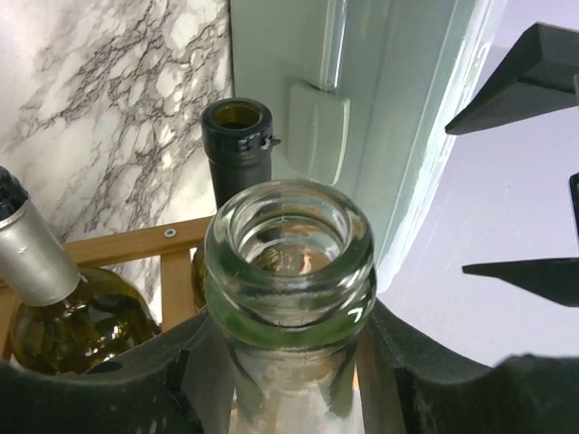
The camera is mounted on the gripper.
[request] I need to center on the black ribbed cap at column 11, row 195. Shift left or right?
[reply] Left.
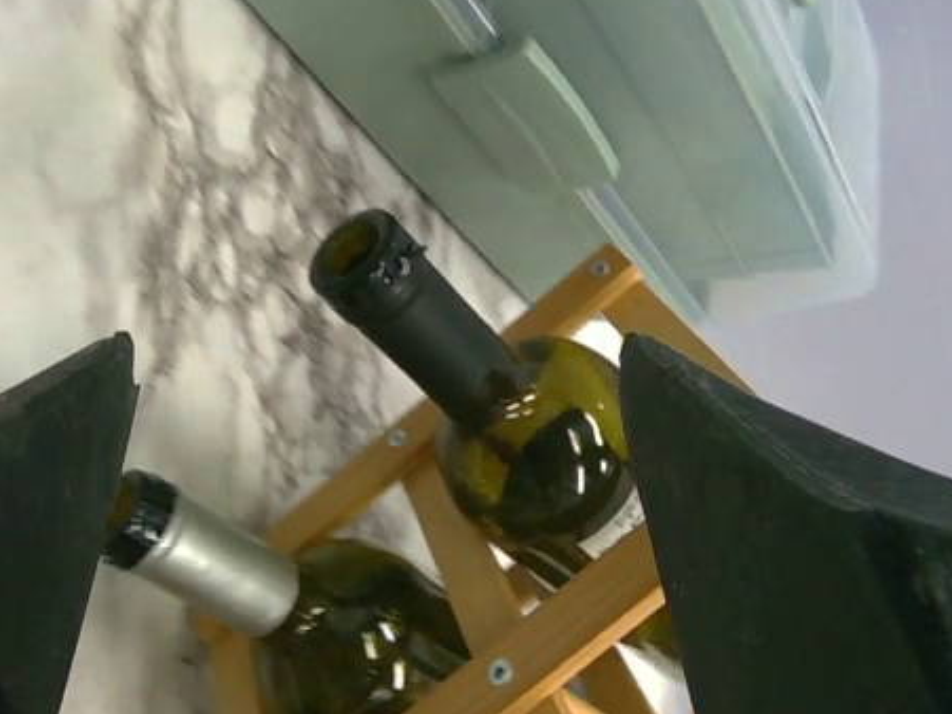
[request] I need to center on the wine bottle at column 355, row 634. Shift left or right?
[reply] Left.
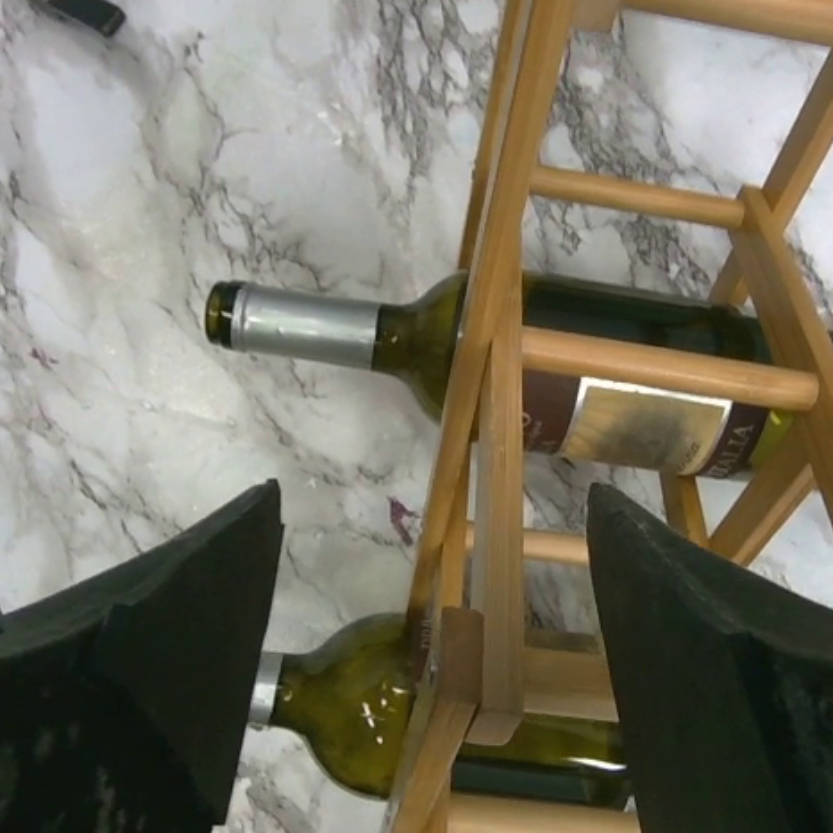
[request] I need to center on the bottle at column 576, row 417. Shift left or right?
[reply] Right.
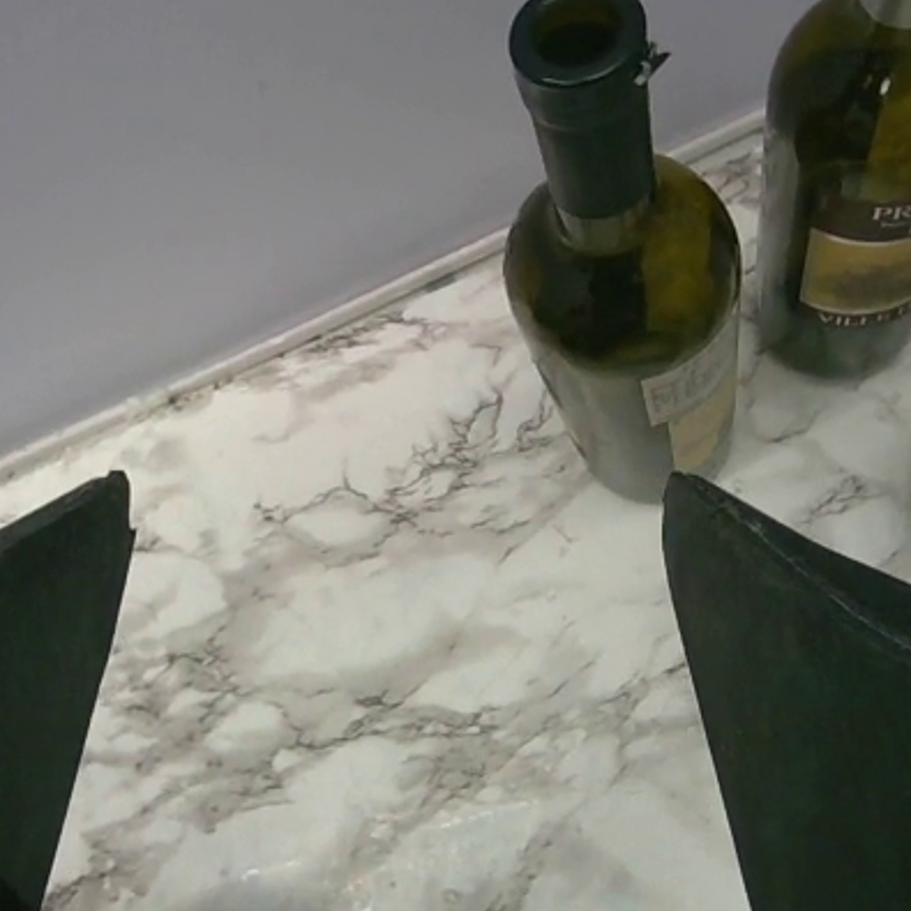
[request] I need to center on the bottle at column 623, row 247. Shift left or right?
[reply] Right.
